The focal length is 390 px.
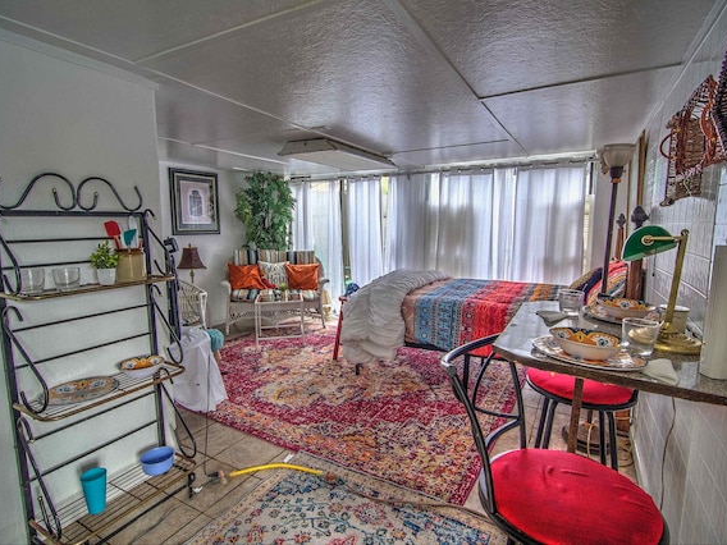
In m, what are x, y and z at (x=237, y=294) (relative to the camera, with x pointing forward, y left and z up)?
(4.80, 1.57, -0.28)

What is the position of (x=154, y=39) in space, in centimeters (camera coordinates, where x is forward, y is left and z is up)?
(148, 80, 90)

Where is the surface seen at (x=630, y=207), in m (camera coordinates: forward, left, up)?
(3.62, -2.51, 0.61)

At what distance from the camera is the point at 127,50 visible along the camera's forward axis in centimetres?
159

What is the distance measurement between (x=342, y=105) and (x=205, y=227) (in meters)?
3.42

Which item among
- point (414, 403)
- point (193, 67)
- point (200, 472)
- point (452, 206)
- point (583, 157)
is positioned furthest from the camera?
point (452, 206)

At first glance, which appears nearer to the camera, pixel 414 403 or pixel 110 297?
pixel 110 297

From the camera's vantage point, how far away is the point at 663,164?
6.80 feet

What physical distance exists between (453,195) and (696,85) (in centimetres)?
352

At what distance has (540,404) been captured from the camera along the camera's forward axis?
2945mm

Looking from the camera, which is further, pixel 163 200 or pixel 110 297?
pixel 163 200

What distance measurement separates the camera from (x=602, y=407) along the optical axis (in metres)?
1.53

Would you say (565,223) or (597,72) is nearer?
(597,72)

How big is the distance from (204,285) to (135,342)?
331cm

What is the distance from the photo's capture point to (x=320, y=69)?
1.80 meters

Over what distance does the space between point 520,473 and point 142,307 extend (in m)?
1.91

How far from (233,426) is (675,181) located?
9.35 feet

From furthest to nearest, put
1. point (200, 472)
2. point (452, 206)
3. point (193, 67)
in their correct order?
point (452, 206) → point (200, 472) → point (193, 67)

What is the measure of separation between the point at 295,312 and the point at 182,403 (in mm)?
2498

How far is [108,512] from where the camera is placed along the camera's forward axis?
5.98ft

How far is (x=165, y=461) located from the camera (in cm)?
196

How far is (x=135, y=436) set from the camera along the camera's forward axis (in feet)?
6.66

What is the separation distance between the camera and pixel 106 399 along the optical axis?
63.2 inches
